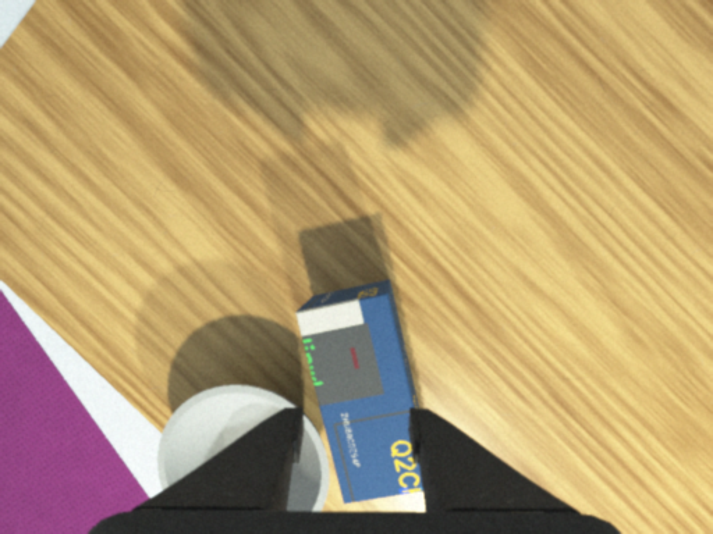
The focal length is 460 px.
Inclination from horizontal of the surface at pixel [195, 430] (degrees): 58
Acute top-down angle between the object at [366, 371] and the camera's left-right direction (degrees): 77
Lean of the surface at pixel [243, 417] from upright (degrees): 89
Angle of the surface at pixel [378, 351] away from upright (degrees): 90
